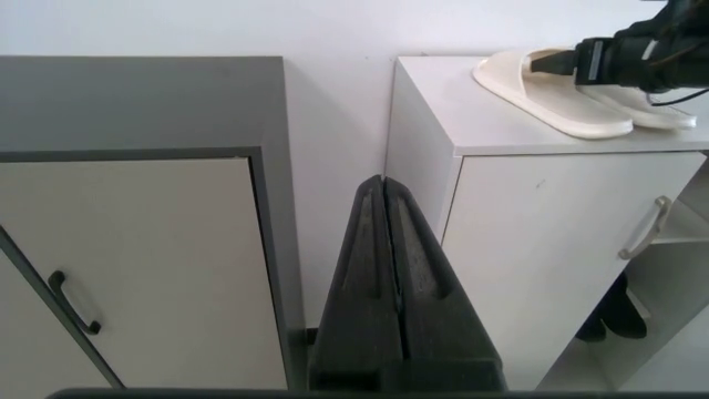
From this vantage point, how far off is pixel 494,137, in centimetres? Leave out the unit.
32.8
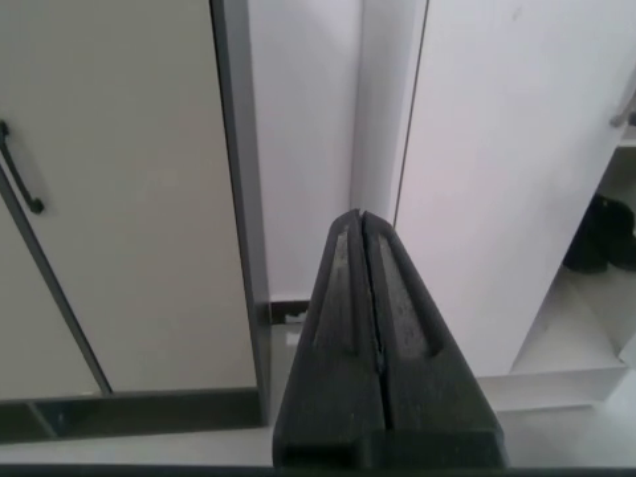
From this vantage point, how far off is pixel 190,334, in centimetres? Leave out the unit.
60.6
